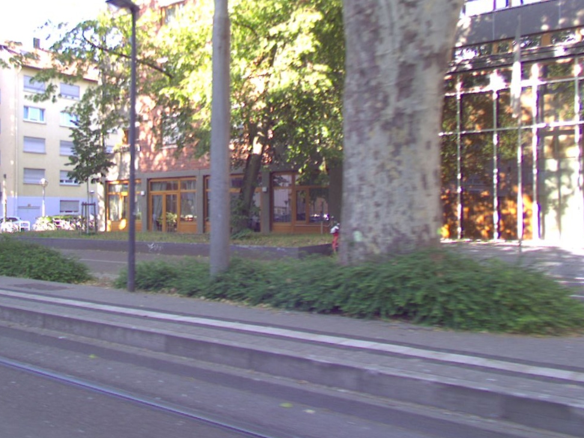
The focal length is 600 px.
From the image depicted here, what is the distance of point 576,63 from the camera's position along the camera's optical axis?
24.3m

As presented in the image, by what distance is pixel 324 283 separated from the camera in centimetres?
740

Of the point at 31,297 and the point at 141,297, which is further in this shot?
the point at 141,297

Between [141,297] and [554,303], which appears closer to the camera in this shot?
[554,303]

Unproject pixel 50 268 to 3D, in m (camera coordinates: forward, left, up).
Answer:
(11.71, 4.95, -1.02)

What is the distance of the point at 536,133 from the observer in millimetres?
25093

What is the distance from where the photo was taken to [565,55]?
80.0 ft

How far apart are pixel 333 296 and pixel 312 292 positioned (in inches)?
10.9

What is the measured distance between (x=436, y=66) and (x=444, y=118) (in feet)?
1.93

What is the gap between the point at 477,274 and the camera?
691 centimetres

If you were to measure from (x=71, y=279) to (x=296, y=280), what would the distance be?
19.9ft

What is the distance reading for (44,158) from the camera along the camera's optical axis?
169 feet

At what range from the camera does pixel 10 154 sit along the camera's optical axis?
48.8 metres

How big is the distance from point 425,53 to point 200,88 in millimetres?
12240

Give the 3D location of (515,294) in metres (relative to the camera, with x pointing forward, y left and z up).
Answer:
(6.80, -2.26, -0.75)

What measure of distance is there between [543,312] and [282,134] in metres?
17.3

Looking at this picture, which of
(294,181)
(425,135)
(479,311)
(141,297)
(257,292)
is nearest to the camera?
(479,311)

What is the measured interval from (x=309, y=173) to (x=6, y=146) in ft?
111

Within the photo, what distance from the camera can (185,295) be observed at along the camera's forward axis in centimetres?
890

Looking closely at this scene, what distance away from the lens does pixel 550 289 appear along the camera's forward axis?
7159 millimetres

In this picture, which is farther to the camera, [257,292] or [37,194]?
[37,194]

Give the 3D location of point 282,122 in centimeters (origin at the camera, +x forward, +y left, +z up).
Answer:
(2314, 43, 357)

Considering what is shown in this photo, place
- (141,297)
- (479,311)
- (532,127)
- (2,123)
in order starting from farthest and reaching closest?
(2,123), (532,127), (141,297), (479,311)
